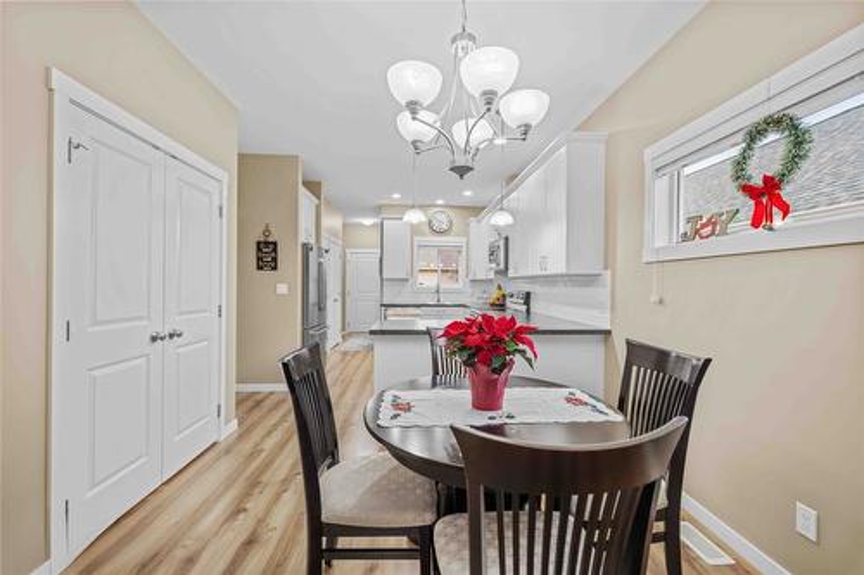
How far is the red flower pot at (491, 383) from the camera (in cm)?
164.6
